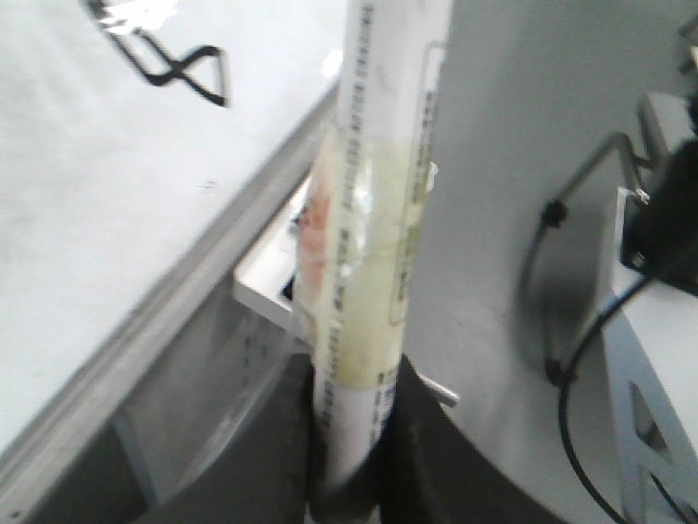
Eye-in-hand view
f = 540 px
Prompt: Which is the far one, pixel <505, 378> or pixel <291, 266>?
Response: pixel <505, 378>

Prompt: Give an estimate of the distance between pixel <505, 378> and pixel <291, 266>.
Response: 970 mm

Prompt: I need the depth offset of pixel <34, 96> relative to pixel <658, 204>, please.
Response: -227 mm

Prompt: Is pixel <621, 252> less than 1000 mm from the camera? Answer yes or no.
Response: yes

